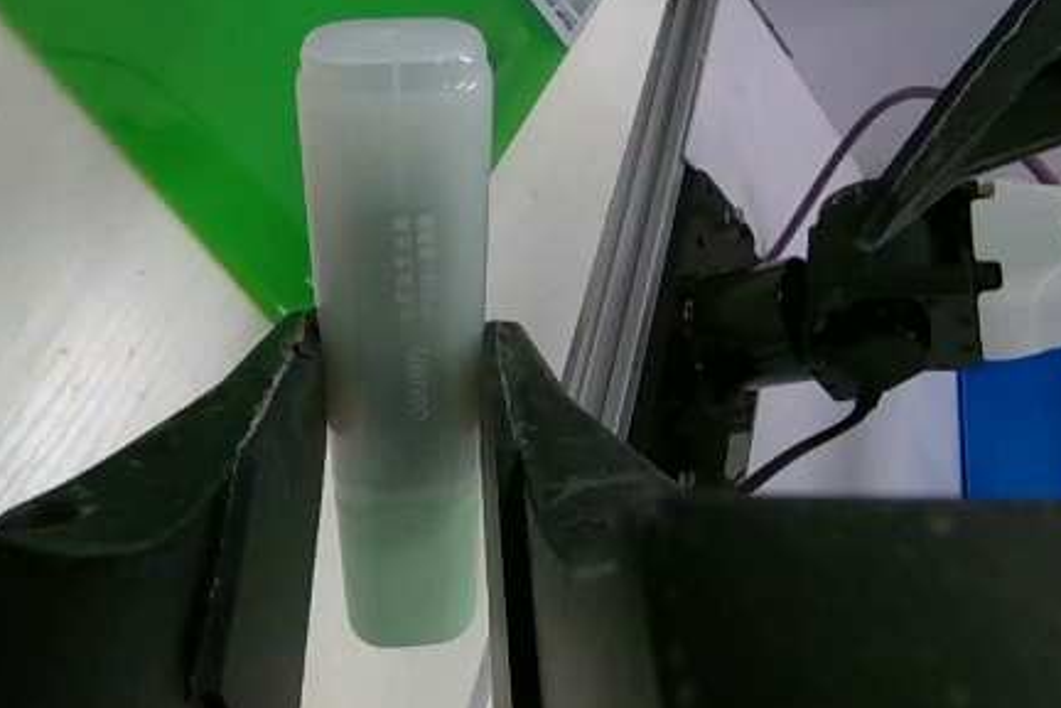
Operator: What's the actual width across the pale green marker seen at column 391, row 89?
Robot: 2.2 cm
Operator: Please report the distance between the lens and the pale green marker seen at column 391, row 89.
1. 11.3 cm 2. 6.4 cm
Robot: 1
